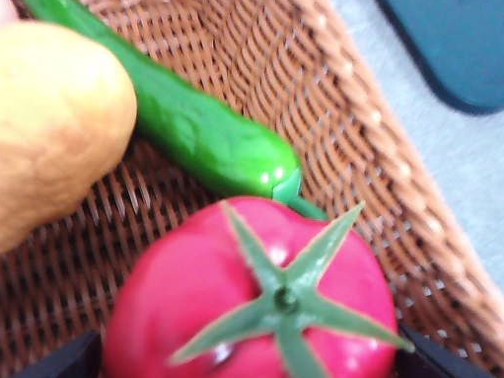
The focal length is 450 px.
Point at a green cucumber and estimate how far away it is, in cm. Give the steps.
Position in the image: (192, 129)
Endpoints: (151, 139), (189, 83)
Size in the image = sqrt((189 - 151)**2 + (139 - 83)**2) = 68 px
Physical size ~ 2.8 cm
Depth = focal length * physical size / size in the image = 450 * 2.8 / 68 = 18.5 cm
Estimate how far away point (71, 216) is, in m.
0.19
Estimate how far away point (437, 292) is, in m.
0.13
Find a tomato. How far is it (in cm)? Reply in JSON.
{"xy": [248, 340], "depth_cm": 9.9}
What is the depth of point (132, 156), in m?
0.20
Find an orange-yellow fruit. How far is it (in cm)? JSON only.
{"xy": [15, 133], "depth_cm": 14.0}
